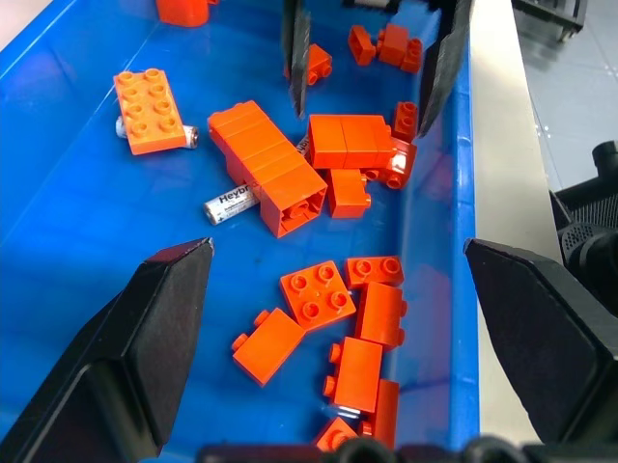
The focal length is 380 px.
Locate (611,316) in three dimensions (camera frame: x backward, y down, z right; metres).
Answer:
(-0.063, 0.014, 0.050)

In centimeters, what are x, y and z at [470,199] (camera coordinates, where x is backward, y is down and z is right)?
(-17.0, -1.5, 7.2)

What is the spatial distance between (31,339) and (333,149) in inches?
6.64

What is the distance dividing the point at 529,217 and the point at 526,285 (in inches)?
8.05

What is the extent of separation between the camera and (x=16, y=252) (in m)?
0.18

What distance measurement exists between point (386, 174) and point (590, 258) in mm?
223

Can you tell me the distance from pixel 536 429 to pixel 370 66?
274mm

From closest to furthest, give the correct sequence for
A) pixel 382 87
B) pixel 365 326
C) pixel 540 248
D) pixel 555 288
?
pixel 555 288 → pixel 365 326 → pixel 540 248 → pixel 382 87

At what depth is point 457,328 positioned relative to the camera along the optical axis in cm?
13.9

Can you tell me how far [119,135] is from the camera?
0.712 ft

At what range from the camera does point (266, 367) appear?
161mm

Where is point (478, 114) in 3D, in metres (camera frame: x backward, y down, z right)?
(-0.292, -0.092, 0.131)

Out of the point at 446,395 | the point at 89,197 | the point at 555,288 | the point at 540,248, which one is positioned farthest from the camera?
the point at 540,248

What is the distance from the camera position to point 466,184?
0.17 metres

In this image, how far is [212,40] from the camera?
0.28m

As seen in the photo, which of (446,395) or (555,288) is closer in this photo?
(555,288)

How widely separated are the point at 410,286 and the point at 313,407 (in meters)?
0.07

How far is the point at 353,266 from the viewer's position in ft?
0.64

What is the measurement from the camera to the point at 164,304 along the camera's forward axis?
0.227ft

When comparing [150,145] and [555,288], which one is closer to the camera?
[555,288]

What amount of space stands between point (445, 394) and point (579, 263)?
0.893 ft

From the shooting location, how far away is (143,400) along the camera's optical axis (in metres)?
0.06
